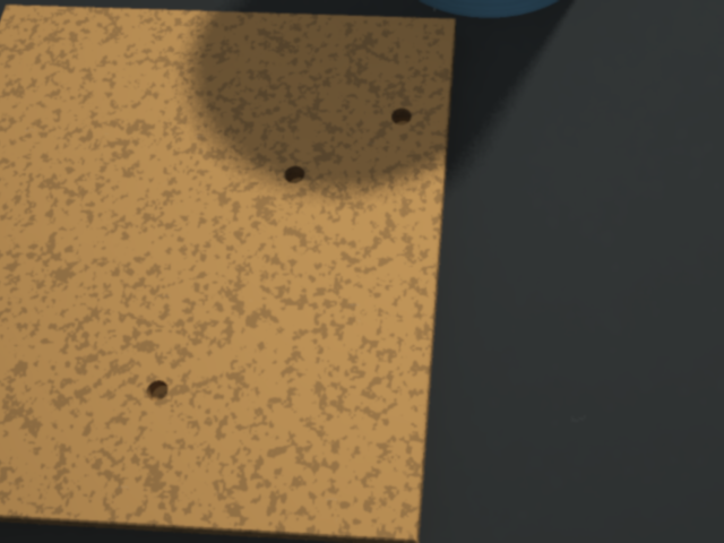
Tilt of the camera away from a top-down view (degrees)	26 degrees
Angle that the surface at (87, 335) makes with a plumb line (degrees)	90 degrees
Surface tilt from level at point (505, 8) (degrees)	87 degrees
